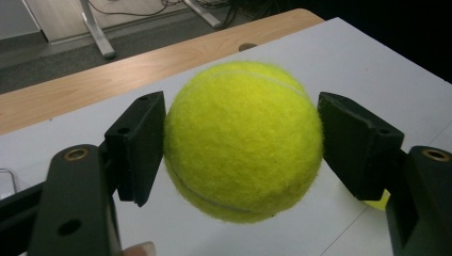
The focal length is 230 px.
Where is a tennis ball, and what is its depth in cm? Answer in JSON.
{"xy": [243, 137], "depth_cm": 8.4}
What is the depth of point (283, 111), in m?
0.088
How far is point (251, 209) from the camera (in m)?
0.091
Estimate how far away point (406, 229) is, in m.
0.067
